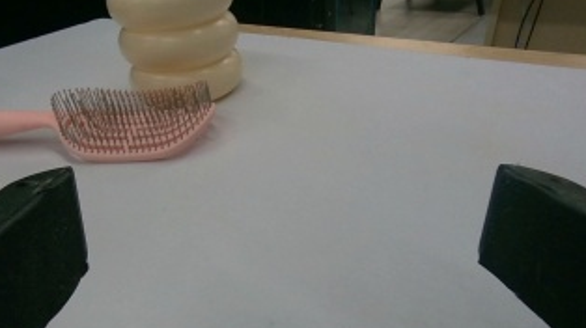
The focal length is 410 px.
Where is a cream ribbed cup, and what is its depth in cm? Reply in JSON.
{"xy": [167, 2], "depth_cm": 29.5}
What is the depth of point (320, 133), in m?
0.286
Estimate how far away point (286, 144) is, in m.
0.278
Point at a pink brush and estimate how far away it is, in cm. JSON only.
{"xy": [114, 125], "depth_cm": 29.4}
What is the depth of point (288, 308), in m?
0.166
